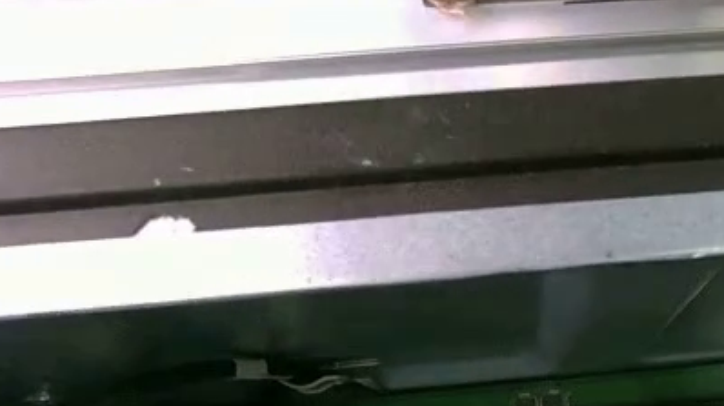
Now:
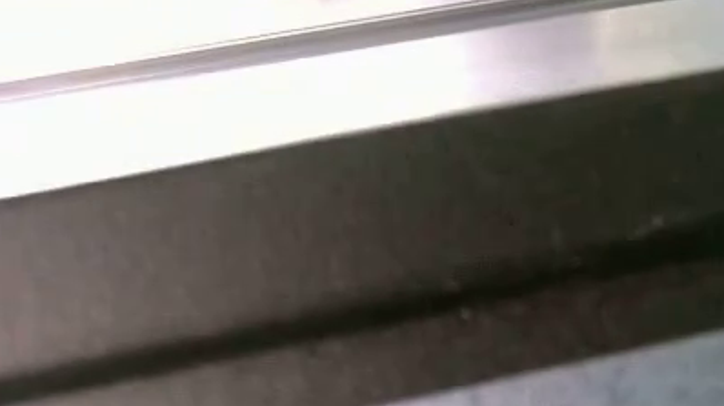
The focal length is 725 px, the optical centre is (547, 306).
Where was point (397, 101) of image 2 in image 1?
hidden
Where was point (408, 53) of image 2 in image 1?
[541, 72]
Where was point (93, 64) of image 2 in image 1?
[290, 57]
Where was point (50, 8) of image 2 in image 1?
[261, 10]
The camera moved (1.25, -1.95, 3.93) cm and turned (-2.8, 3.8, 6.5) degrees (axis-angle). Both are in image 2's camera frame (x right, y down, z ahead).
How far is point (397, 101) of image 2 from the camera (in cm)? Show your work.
Match in image 1: hidden, so can't triangulate
Estimated depth ~ 21.3 cm
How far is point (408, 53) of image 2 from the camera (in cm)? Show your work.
Match in image 1: (541, 72)
Lens distortion: small
With the camera's turn undone = (541, 72) rotated by (2.8, -3.8, -6.5) degrees = (463, 36)
Shift in x = 463 - 408 = 55 px
Pixels from centre = 463 - 547 = -84 px
Depth = (focal length * move right - pixels from centre * move ahead) / shift = (725 * 1.25 - (-84) * 3.93) / 55 = (906.25 - (-330.12)) / 55 = 1236.37 / 55 = 22.5 cm
